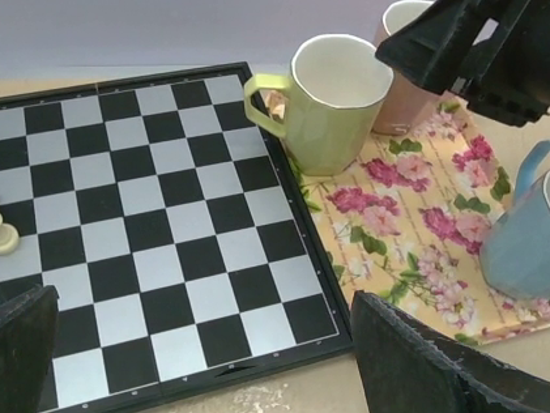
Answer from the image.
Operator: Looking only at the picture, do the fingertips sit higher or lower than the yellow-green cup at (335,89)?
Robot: Lower.
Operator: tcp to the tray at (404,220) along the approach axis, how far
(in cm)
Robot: 23 cm.
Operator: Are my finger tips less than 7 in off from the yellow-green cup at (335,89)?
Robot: No.
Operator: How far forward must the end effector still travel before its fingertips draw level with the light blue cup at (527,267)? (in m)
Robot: 0.15 m.
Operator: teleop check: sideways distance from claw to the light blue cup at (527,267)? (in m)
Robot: Right by 0.24 m.
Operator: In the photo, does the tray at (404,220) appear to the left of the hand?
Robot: No.
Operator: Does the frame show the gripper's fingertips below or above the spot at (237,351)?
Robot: Above.
